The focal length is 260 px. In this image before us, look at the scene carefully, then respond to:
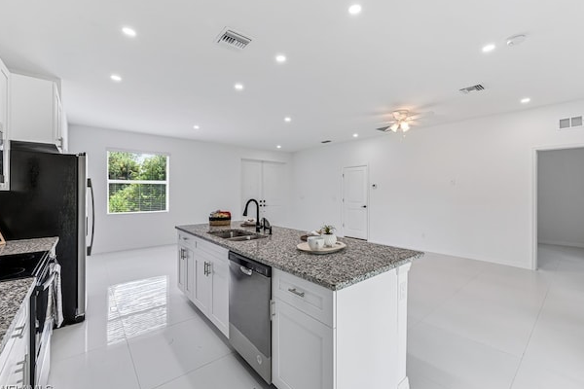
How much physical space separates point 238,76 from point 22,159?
85.9 inches

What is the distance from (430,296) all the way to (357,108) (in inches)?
116

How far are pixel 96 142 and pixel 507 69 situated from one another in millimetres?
6916

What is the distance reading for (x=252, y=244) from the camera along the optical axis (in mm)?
2102

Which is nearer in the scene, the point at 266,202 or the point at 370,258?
the point at 370,258

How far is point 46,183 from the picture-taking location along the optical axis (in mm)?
2420

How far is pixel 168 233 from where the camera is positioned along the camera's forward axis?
20.8ft

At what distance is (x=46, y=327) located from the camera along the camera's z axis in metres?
1.60

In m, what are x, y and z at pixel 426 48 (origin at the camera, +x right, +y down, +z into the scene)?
(1.28, -1.39, 2.44)

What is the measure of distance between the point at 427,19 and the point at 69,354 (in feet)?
12.8

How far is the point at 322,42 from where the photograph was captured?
2.36 metres

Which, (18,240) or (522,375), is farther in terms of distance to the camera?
(18,240)

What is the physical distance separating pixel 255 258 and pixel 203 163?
5.72m

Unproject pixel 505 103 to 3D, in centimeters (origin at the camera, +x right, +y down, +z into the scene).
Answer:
(328, -140, 393)

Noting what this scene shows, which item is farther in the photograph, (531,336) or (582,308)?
(582,308)

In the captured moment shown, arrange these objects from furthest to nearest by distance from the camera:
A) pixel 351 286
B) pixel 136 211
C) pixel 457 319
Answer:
pixel 136 211 → pixel 457 319 → pixel 351 286

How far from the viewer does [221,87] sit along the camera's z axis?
3.37 m

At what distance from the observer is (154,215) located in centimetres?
615

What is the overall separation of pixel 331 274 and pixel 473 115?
15.7ft

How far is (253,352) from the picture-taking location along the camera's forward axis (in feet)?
5.89

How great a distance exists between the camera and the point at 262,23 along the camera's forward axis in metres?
2.11

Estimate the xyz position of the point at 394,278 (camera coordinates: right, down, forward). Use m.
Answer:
(0.64, 0.53, 1.61)

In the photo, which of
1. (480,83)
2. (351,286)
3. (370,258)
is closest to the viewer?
(351,286)
